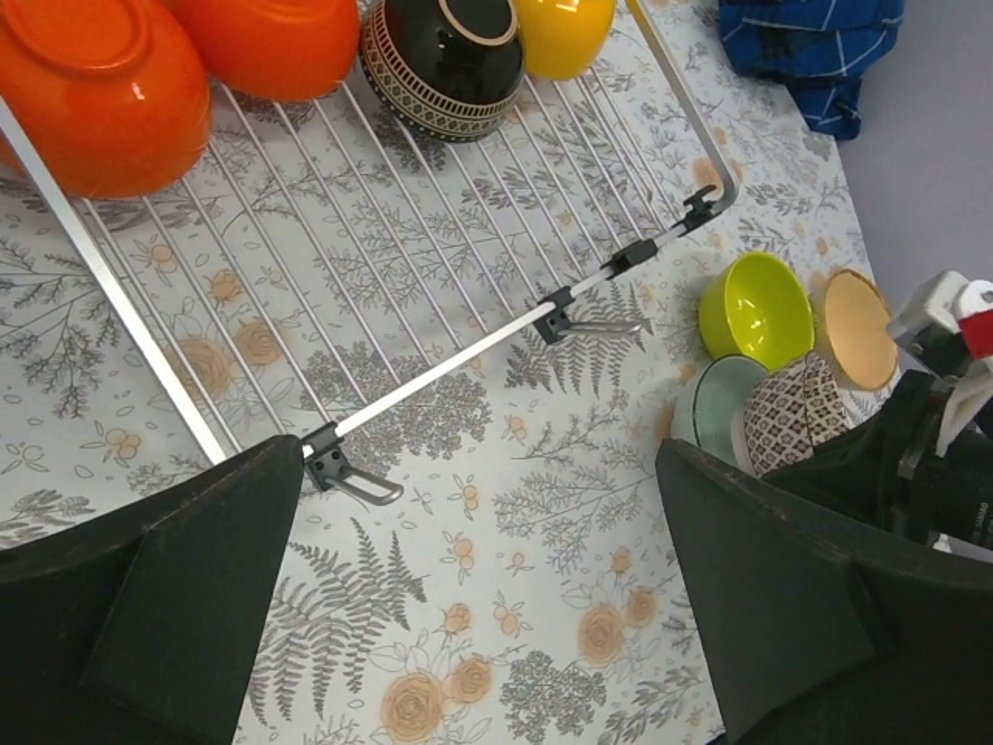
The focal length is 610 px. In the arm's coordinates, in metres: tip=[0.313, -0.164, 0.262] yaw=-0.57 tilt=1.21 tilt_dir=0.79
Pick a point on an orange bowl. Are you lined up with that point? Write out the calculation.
Orange bowl: at (104, 89)
Going straight down, the gripper lands at: (282, 505)
Gap right in the image ≈ -0.111 m
Gap up in the image ≈ 0.165 m
Image right, in the arm's axes = (cos(yaw), sin(yaw)) = (cos(-0.57), sin(-0.57)) = (0.842, -0.540)
Image up, in the arm's axes = (-sin(yaw), cos(yaw)) = (0.540, 0.842)
Move = gap right × image right + gap up × image up = -0.111 × (0.842, -0.540) + 0.165 × (0.540, 0.842) = (-0.004, 0.199) m
Target = tip + move = (0.313, -0.164) + (-0.004, 0.199) = (0.309, 0.035) m
Length of the move = √((-0.004)² + 0.199²) = 0.199 m
Lined up (within 0.02 m)? 0.199 ≥ 0.02, so no
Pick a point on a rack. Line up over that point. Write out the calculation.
Rack: at (374, 267)
Going straight down, the gripper lands at: (282, 505)
Gap right in the image ≈ 0.042 m
Gap up in the image ≈ 0.154 m
Image right, in the arm's axes = (cos(yaw), sin(yaw)) = (cos(-0.57), sin(-0.57)) = (0.842, -0.540)
Image up, in the arm's axes = (-sin(yaw), cos(yaw)) = (0.540, 0.842)
Move = gap right × image right + gap up × image up = 0.042 × (0.842, -0.540) + 0.154 × (0.540, 0.842) = (0.119, 0.107) m
Target = tip + move = (0.313, -0.164) + (0.119, 0.107) = (0.432, -0.057) m
Length of the move = √(0.119² + 0.107²) = 0.160 m
Lined up already (within 0.02 m)? 0.160 ≥ 0.02, so no
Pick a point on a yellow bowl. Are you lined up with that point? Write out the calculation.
Yellow bowl: at (563, 31)
Going straight down, the gripper lands at: (282, 505)
Gap right in the image ≈ 0.140 m
Gap up in the image ≈ 0.324 m
Image right, in the arm's axes = (cos(yaw), sin(yaw)) = (cos(-0.57), sin(-0.57)) = (0.842, -0.540)
Image up, in the arm's axes = (-sin(yaw), cos(yaw)) = (0.540, 0.842)
Move = gap right × image right + gap up × image up = 0.140 × (0.842, -0.540) + 0.324 × (0.540, 0.842) = (0.293, 0.197) m
Target = tip + move = (0.313, -0.164) + (0.293, 0.197) = (0.606, 0.033) m
Length of the move = √(0.293² + 0.197²) = 0.353 m
Lined up (within 0.02 m)? 0.353 ≥ 0.02, so no
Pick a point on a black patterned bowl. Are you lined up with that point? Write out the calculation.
Black patterned bowl: at (442, 61)
Going straight down, the gripper lands at: (282, 505)
Gap right in the image ≈ 0.048 m
Gap up in the image ≈ 0.252 m
Image right, in the arm's axes = (cos(yaw), sin(yaw)) = (cos(-0.57), sin(-0.57)) = (0.842, -0.540)
Image up, in the arm's axes = (-sin(yaw), cos(yaw)) = (0.540, 0.842)
Move = gap right × image right + gap up × image up = 0.048 × (0.842, -0.540) + 0.252 × (0.540, 0.842) = (0.176, 0.186) m
Target = tip + move = (0.313, -0.164) + (0.176, 0.186) = (0.489, 0.022) m
Length of the move = √(0.176² + 0.186²) = 0.256 m
Lined up (within 0.02 m)? 0.256 ≥ 0.02, so no
